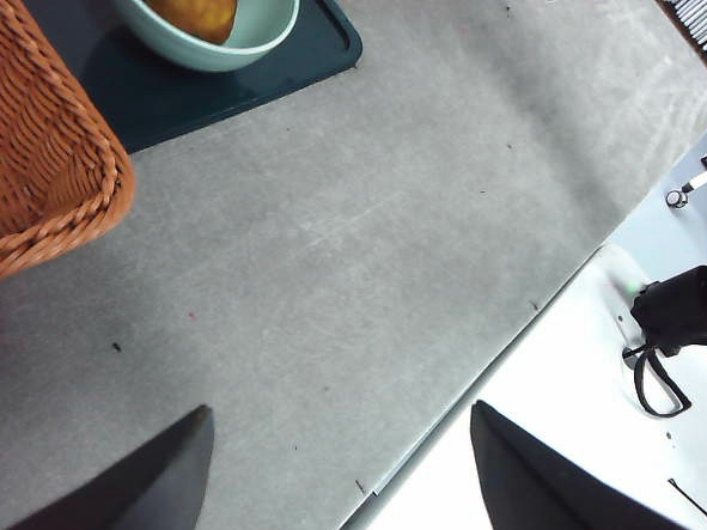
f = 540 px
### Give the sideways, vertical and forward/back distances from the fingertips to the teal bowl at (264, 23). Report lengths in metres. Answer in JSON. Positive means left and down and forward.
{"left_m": 0.054, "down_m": -0.109, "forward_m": 0.303}

